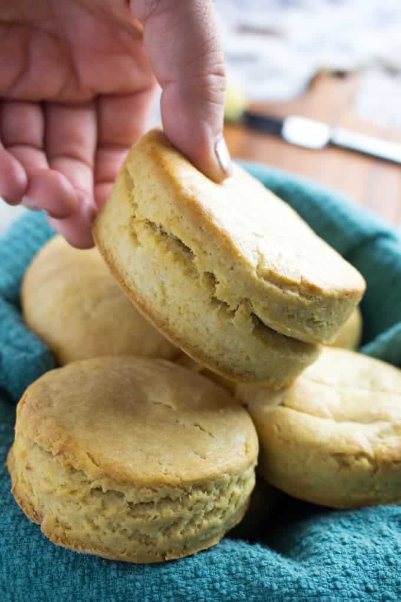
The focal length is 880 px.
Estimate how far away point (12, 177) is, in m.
0.236
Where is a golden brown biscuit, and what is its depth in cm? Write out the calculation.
Pixel: (223, 265)
Edge pixels: (115, 186), (326, 340)
Size in pixels = sqrt((326 - 115)**2 + (340 - 186)**2) = 261 px
Real size ~ 6.5 cm
Depth = focal length * real size / size in pixels = 880 * 6.5 / 261 = 21.9 cm
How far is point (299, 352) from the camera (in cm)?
23.1
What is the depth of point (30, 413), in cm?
21.7
